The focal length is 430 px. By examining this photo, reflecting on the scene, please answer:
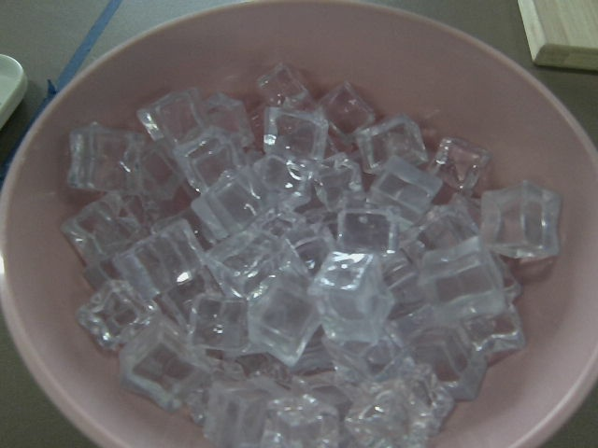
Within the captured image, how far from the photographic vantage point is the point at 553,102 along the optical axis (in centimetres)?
17.0

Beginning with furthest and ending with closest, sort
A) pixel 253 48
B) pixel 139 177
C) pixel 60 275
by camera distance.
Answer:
pixel 253 48
pixel 139 177
pixel 60 275

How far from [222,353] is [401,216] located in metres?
0.092

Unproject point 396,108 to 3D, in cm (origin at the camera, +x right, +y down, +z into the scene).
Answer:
(4.9, -6.0, 22.1)

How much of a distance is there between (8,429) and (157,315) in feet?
0.328

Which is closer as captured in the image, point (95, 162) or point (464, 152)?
point (95, 162)

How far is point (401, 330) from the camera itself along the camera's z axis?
165mm

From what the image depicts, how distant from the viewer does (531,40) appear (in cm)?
33.6

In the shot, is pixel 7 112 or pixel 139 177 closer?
pixel 139 177

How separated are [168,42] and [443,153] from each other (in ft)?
0.432

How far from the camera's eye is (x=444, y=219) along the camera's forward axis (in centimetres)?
17.9

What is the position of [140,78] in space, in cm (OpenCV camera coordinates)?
(-6.8, -6.3, 18.6)

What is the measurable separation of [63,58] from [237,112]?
8.18 inches

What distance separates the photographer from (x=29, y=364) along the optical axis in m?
0.114

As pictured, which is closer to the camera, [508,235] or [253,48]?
[508,235]

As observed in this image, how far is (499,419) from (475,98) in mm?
134

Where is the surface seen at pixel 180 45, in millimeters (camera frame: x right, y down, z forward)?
(-52, -80, 190)

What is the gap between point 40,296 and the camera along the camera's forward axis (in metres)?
0.138

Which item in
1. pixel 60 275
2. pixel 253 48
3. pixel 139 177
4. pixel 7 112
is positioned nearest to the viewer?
pixel 60 275

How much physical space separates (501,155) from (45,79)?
310 millimetres

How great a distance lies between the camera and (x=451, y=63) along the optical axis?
19.6 centimetres

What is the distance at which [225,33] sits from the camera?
7.73 inches

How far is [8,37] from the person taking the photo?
1.123 feet
